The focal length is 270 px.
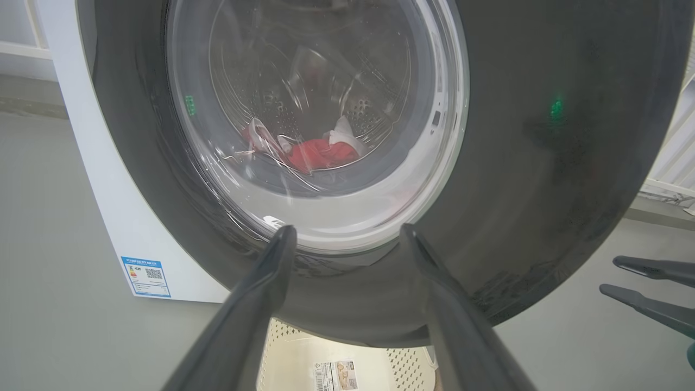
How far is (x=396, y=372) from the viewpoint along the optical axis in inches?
20.21

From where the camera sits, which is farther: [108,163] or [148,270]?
[148,270]

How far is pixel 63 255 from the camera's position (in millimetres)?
603

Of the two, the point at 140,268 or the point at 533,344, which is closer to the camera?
the point at 140,268

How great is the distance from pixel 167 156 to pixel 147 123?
44 millimetres

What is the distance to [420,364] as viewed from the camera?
0.453m

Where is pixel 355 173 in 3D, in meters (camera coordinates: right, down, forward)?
(0.015, -0.027, 0.436)

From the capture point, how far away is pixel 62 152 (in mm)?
905

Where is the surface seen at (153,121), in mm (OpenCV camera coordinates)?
(-231, -83, 313)

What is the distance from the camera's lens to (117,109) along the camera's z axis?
0.290 metres

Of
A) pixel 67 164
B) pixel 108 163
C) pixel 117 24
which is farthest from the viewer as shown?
pixel 67 164

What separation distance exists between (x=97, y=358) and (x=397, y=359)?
55.6 cm

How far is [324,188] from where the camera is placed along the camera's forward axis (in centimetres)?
42.4

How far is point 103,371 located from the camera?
44.0cm

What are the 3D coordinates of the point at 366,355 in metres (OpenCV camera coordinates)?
(0.042, 0.341, 0.542)

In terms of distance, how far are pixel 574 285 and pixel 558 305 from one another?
15.0cm

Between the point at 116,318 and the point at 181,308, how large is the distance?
0.120 meters

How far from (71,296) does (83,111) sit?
45.9 cm

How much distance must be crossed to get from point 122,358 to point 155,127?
1.466 ft

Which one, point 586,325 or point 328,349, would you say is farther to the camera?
point 586,325

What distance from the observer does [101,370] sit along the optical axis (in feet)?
1.442

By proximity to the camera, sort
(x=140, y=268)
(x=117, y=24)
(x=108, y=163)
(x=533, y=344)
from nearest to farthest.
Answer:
(x=117, y=24), (x=108, y=163), (x=140, y=268), (x=533, y=344)

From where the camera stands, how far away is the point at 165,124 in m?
0.321
